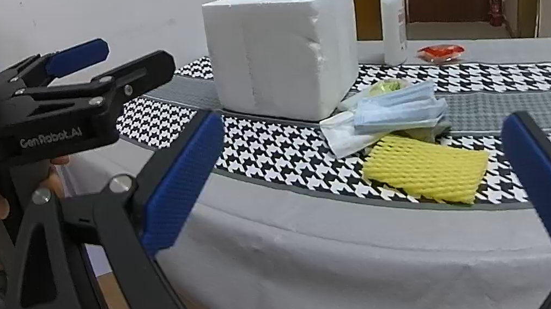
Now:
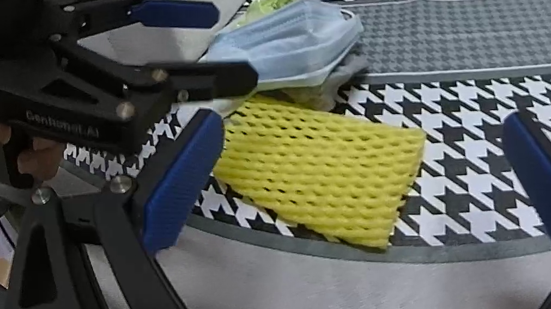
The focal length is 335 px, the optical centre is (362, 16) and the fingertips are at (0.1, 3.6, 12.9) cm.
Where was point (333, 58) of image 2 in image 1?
[439, 114]
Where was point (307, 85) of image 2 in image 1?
[426, 126]
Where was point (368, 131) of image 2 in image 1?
[458, 151]
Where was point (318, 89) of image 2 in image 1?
[431, 130]
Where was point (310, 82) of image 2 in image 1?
[429, 125]
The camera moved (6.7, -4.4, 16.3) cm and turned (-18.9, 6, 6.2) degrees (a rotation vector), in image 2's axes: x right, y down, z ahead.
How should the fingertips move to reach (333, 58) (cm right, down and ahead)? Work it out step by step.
In image 1: (439, 114)
Lens distortion: too large to triangulate
Depth ≈ 19.5 cm
Right of the camera = (x - centre x) × depth / focal length = (333 - 362) × 19.5 / 335 = -1.7 cm
Down from the camera = (y - centre y) × depth / focal length = (58 - 16) × 19.5 / 335 = 2.4 cm
Offset = (right, down, depth) - fingertips = (-1.7, 2.4, 19.5) - (0.1, 3.6, 12.9) = (-1.8, -1.2, 6.6) cm
Between the fingers? no
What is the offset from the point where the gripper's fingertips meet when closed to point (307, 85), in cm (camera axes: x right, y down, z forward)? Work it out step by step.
In image 1: (426, 126)
Lens distortion: too large to triangulate
Depth ≈ 18.5 cm
Right of the camera = (x - centre x) × depth / focal length = (307 - 362) × 18.5 / 335 = -3.0 cm
Down from the camera = (y - centre y) × depth / focal length = (85 - 16) × 18.5 / 335 = 3.8 cm
Offset = (right, down, depth) - fingertips = (-3.0, 3.8, 18.5) - (0.1, 3.6, 12.9) = (-3.1, 0.2, 5.6) cm
Between the fingers? no
